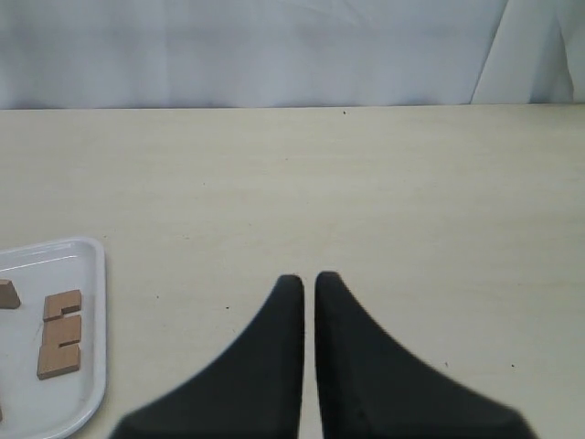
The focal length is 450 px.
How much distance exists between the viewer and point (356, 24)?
598mm

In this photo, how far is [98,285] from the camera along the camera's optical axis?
368 millimetres

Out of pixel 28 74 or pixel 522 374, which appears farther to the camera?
pixel 28 74

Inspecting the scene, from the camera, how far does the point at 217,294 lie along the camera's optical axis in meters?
0.37

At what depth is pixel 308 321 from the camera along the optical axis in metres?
0.35

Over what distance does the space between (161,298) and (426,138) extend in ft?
1.36

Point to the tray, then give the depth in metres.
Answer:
(92, 347), 0.324 metres

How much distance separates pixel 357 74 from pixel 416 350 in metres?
0.43

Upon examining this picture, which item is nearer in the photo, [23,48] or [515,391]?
[515,391]

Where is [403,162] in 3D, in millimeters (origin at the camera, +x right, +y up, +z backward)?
(139, 49, -560)

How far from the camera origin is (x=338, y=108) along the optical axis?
688 mm

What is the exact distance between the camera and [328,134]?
620mm

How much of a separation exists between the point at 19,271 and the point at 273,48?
0.41 m

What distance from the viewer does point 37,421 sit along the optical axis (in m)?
0.28

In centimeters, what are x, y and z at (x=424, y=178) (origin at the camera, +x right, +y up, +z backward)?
(15.6, 2.7, -52.8)

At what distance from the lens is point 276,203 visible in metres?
0.48

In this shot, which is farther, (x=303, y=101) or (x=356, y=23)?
(x=303, y=101)

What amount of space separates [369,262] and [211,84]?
382 millimetres
